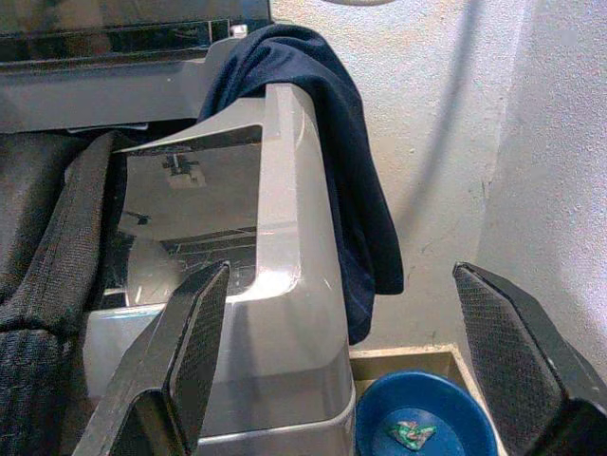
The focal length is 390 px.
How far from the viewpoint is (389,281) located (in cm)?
38.5

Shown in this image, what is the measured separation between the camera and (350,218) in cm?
32.0

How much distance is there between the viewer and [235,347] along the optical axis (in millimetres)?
114

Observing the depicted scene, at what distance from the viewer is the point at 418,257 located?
2.206 feet

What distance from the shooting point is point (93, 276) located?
120 mm

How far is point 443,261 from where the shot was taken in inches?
26.48

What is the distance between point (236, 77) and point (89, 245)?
157mm

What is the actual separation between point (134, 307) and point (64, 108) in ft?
1.281

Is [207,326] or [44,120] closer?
[207,326]

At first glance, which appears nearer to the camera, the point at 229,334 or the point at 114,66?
the point at 229,334

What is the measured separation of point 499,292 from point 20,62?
49.3cm

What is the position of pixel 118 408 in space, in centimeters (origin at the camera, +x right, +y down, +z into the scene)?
(-3.1, 3.1, 6.3)

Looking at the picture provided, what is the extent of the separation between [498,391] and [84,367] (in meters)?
0.109

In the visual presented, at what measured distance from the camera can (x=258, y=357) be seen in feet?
0.384

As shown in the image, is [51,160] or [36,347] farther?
[51,160]

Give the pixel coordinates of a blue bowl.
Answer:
(427,422)

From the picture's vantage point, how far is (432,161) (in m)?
0.589

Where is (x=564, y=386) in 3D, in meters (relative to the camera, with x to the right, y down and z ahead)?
(0.046, 0.029, 0.066)
